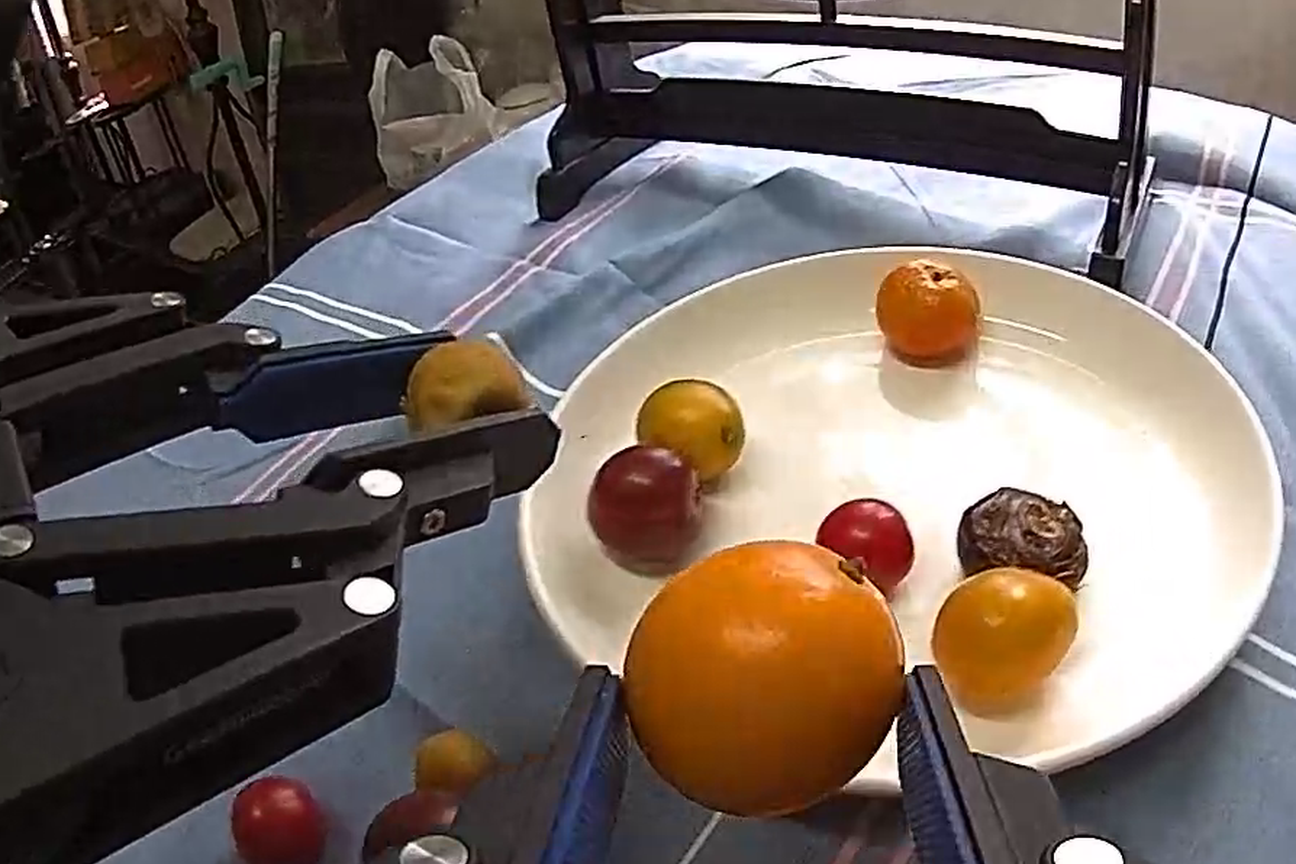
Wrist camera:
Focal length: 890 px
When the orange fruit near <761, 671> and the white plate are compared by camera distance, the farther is the white plate.
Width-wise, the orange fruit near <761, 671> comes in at 3.6 cm.
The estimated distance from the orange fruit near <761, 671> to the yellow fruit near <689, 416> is 20.9 cm.
